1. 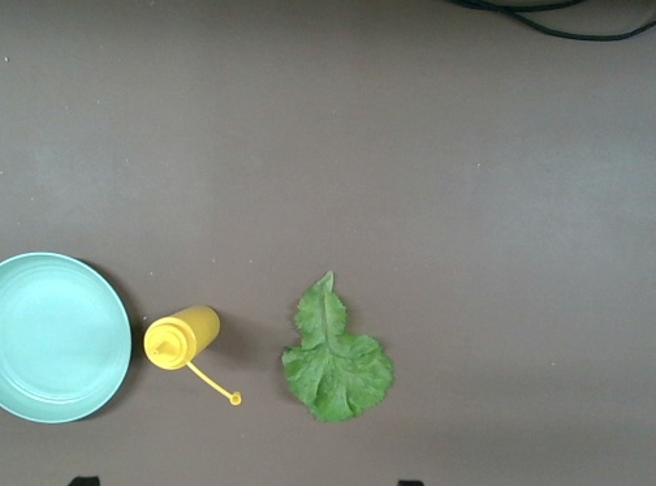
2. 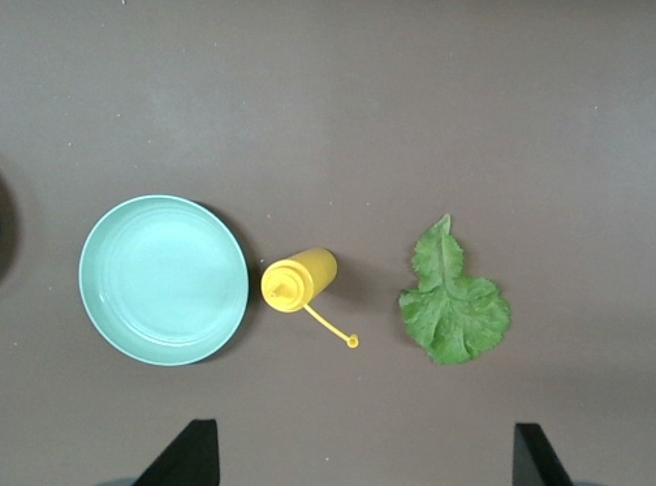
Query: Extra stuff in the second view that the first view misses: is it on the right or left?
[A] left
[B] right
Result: [A]
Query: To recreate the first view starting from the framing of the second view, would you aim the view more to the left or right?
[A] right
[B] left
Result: [A]
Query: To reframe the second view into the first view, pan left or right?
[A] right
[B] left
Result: [A]
